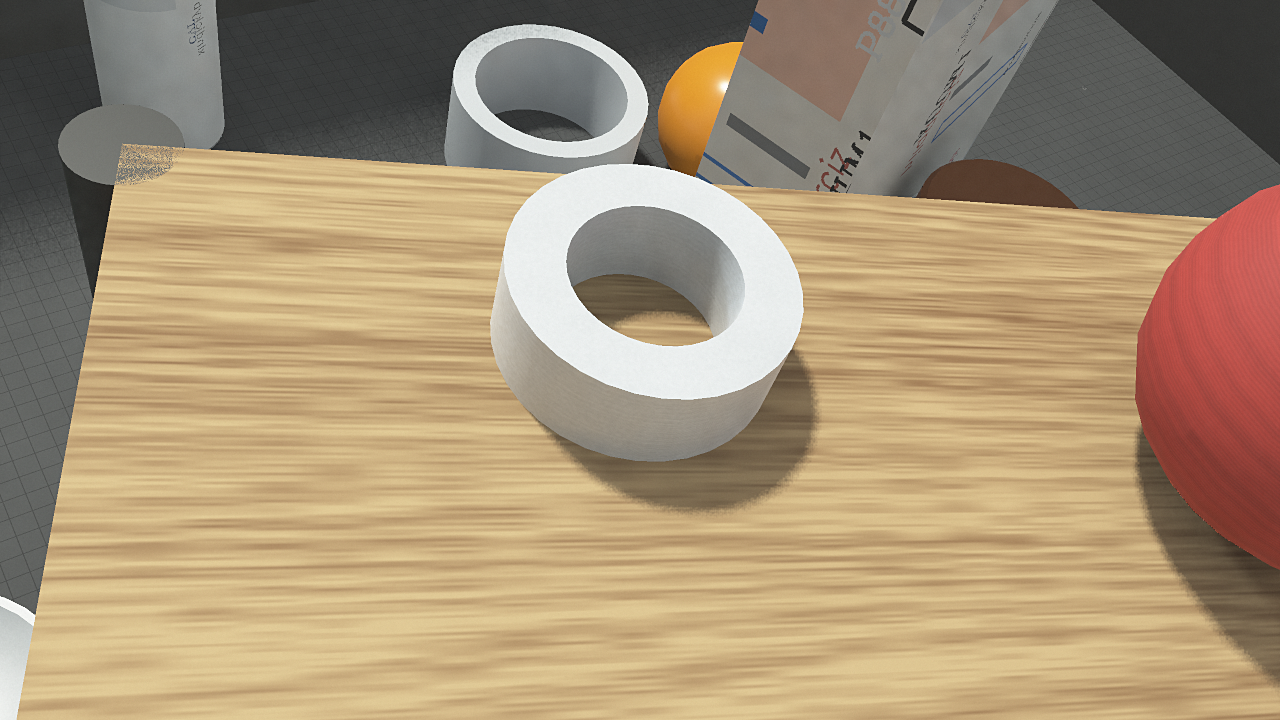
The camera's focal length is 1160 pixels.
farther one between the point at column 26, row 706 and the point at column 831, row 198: the point at column 831, row 198
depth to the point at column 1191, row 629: 205 mm
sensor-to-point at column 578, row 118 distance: 629 mm
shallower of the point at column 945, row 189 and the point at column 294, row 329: the point at column 294, row 329
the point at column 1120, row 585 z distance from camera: 208 mm
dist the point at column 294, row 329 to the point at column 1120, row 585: 153 mm
